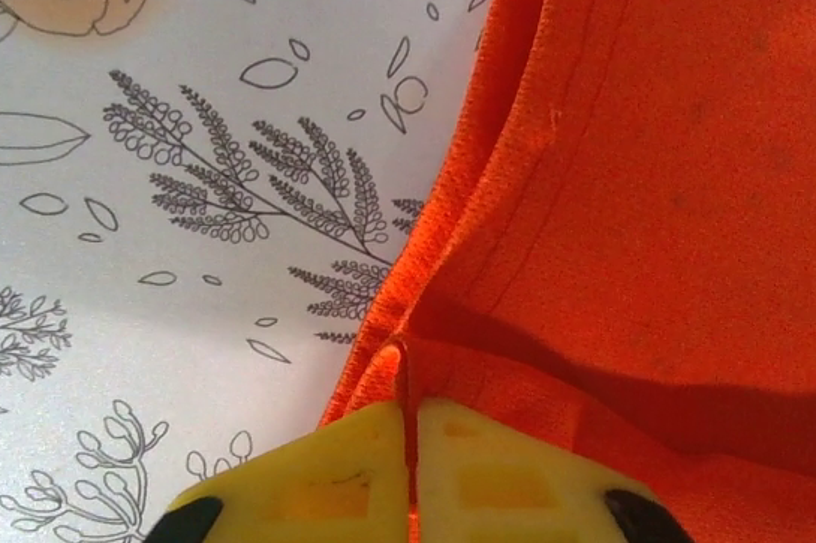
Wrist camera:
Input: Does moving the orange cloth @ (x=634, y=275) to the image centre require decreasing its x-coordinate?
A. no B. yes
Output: B.
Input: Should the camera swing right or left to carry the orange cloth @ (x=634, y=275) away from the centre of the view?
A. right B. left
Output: B.
